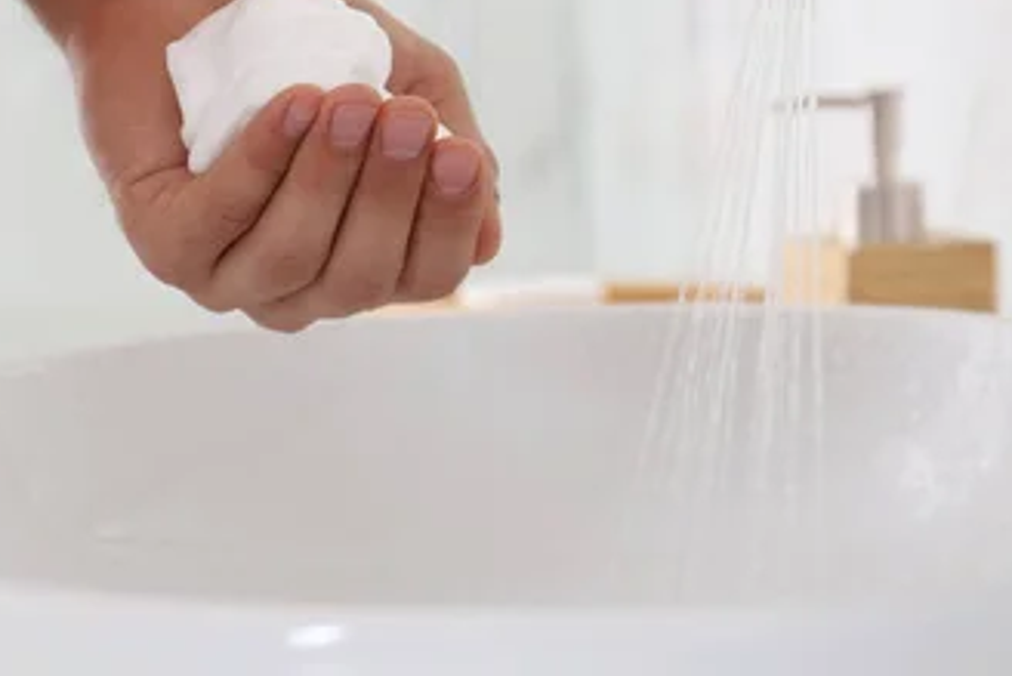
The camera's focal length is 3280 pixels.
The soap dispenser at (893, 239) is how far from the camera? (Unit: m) 1.175 m
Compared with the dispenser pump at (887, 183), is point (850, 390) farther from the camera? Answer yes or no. No
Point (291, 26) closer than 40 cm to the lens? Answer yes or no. No
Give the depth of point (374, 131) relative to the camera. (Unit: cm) 90.6 cm
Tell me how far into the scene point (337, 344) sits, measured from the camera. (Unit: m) 1.007 m
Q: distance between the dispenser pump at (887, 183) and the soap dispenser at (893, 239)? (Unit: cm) 2.0 cm
